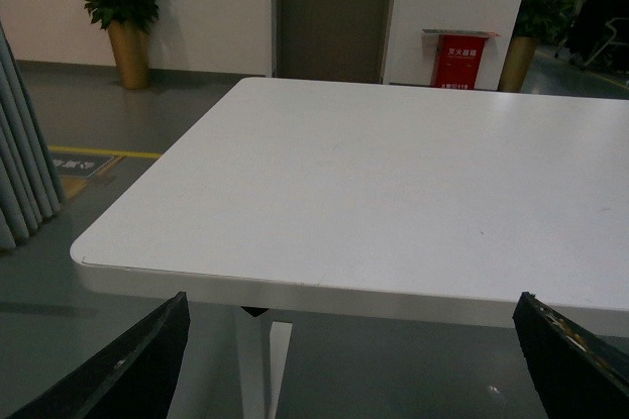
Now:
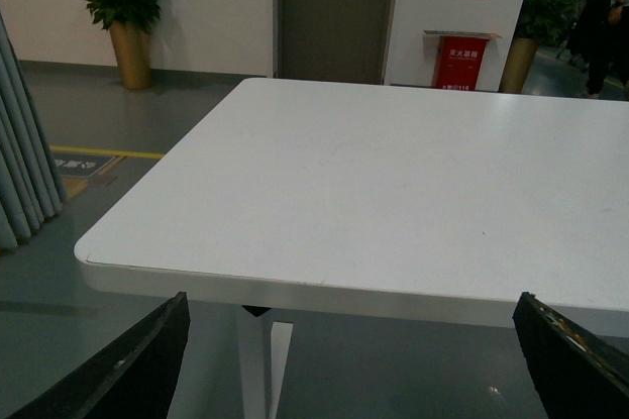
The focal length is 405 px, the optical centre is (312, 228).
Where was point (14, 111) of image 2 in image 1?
[12, 111]
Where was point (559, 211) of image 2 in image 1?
[558, 210]
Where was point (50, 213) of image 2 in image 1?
[49, 214]
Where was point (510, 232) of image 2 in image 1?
[509, 232]
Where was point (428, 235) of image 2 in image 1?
[426, 235]
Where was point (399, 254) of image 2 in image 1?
[397, 254]
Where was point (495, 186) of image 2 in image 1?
[493, 185]
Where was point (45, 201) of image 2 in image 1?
[44, 202]
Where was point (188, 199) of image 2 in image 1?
[185, 199]
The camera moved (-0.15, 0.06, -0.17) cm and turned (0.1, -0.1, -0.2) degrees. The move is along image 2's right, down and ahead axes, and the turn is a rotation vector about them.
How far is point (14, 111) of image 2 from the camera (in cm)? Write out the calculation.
Same point in image 1: (12, 111)
Lens distortion: small
Corrected for the turn = (12, 111) rotated by (-0.1, 0.1, 0.2) degrees = (14, 111)
Parallax in x = 14 − 14 = 0 px, too small to triangulate
Depth by eye ≈ 151.1 cm
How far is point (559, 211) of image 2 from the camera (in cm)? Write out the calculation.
Same point in image 1: (558, 210)
Lens distortion: small
Corrected for the turn = (558, 210) rotated by (-0.1, 0.1, 0.2) degrees = (559, 212)
Parallax in y = 212 − 211 = 1 px, too small to triangulate
Depth by eye ≈ 38.3 cm
